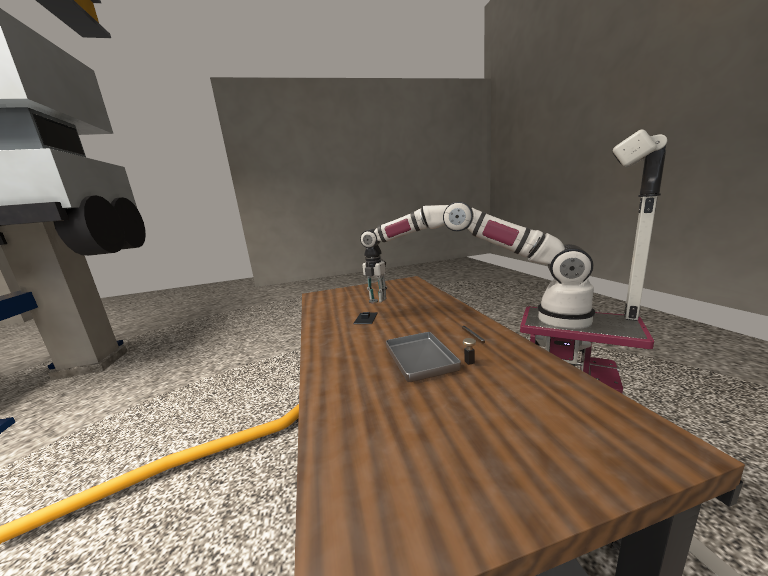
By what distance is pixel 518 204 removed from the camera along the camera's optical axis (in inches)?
222.00

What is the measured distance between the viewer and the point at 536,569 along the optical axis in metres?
0.40

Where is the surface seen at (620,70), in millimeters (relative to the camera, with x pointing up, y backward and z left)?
(2650, -3585, -2881)

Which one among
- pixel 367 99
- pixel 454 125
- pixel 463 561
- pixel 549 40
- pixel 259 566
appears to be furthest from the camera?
pixel 454 125

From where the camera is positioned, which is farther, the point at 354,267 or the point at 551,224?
the point at 354,267

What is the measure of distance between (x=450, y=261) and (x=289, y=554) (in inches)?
223.73

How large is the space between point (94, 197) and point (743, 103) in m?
5.53

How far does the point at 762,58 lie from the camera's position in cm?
251.6

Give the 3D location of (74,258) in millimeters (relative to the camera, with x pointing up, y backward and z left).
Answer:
(278, -2776, 2920)

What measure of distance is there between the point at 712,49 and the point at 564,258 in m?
3.85

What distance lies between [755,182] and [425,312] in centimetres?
363.8

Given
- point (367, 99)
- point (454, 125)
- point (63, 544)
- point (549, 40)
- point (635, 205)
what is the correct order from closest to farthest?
point (63, 544) < point (635, 205) < point (549, 40) < point (367, 99) < point (454, 125)

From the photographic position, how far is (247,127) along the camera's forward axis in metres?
5.00

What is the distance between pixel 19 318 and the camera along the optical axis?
472.0 cm

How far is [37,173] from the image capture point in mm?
1922

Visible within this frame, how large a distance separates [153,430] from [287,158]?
4.65 m

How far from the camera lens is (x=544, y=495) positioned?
0.46 metres

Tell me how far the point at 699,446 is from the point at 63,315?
412.2 cm

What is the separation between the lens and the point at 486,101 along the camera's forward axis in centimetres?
591.6

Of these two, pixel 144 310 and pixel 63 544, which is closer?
pixel 63 544

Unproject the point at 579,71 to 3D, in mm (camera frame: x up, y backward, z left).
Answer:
(3003, -4081, -2711)

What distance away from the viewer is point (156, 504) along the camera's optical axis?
56.80 inches

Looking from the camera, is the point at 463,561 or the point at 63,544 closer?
the point at 463,561
